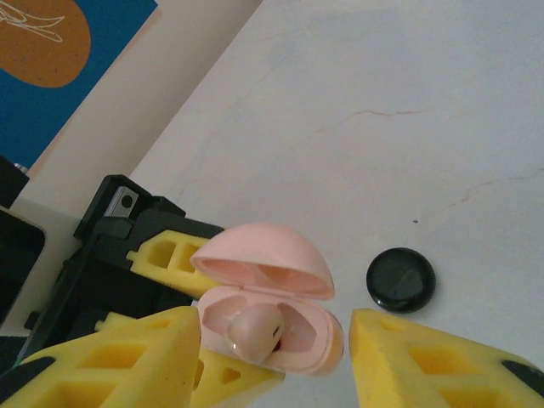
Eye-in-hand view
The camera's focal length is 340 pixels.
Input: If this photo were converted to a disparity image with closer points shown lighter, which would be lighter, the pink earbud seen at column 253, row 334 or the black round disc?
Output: the pink earbud
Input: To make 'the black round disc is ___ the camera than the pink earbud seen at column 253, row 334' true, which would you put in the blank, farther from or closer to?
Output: farther from
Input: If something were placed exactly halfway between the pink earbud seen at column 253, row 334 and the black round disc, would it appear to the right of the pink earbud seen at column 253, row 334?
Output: yes
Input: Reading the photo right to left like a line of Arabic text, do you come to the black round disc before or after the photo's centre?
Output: before
